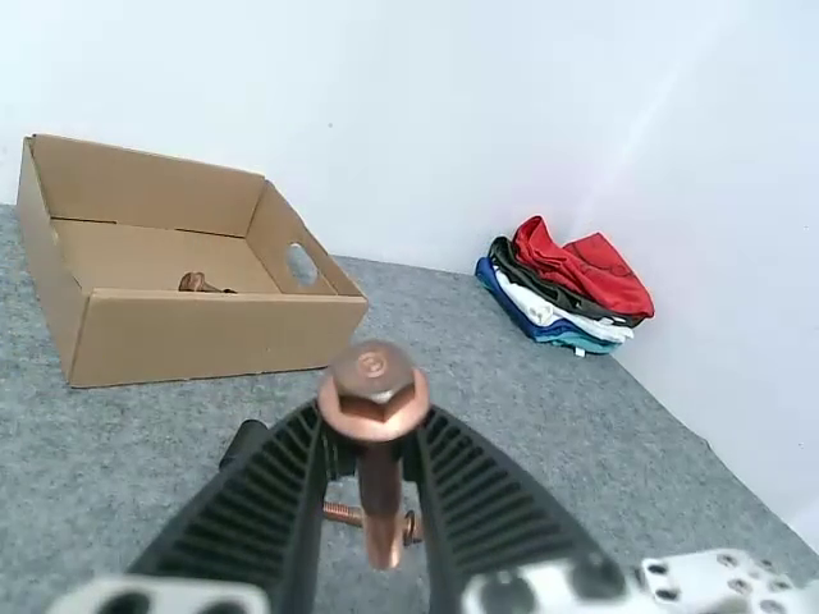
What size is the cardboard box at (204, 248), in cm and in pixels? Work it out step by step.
Physical size ≈ 20.3 cm
Endpoints: (29, 263), (317, 240)
Apparent size = sqrt((317 - 29)^2 + (263 - 240)^2) = 289 px
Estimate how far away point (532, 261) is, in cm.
72.1
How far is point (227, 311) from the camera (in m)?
0.352
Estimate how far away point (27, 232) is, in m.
0.389
